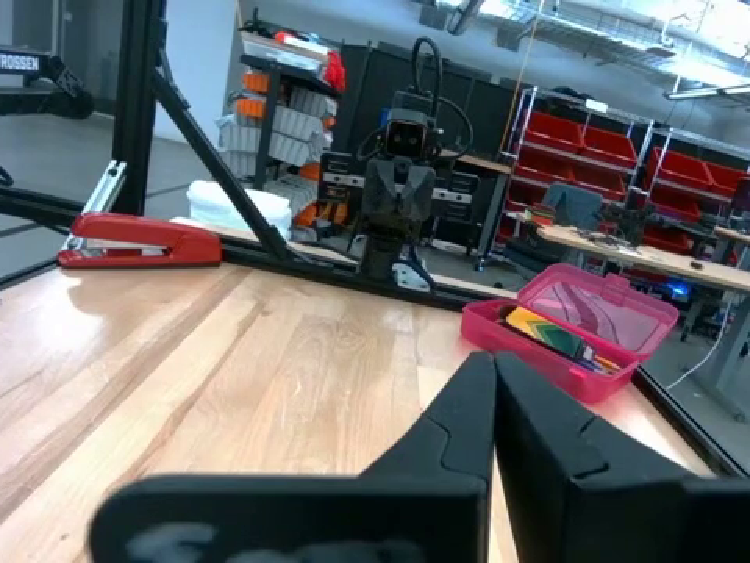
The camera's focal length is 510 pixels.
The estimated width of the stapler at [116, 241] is 0.059 metres.
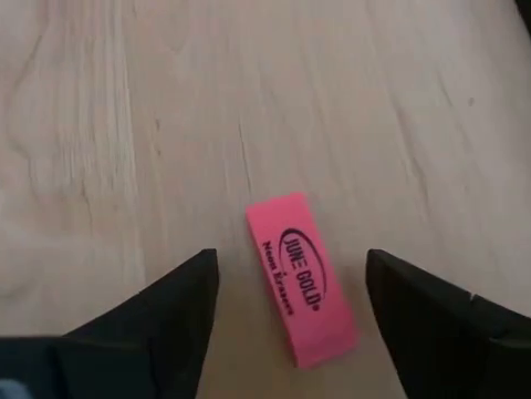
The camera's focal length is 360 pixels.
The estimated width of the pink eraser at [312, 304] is 0.019 metres.
